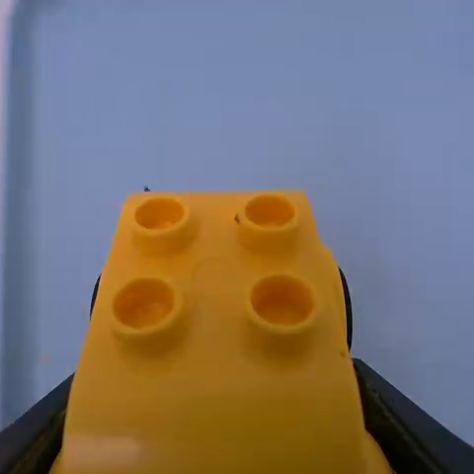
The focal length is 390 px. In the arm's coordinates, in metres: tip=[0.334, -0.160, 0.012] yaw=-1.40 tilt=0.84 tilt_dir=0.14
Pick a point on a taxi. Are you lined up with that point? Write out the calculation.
Taxi: pixel (211, 364)
Where the gripper would land if it went straight down: (225, 383)
Offset right in the image ~ -0.003 m
Offset up in the image ~ 0.001 m
Image right, in the arm's axes = (cos(yaw), sin(yaw)) = (cos(-1.40), sin(-1.40)) = (0.170, -0.985)
Image up, in the arm's axes = (-sin(yaw), cos(yaw)) = (0.985, 0.170)
Move = offset right * image right + offset up * image up = -0.003 * (0.170, -0.985) + 0.001 * (0.985, 0.170) = (0.000, 0.003) m
New position = tip + move = (0.334, -0.160) + (0.000, 0.003) = (0.334, -0.157) m
Length of the move = sqrt(0.000**2 + 0.003**2) = 0.003 m
Lined up (within 0.02 m)? 0.003 < 0.02, so yes
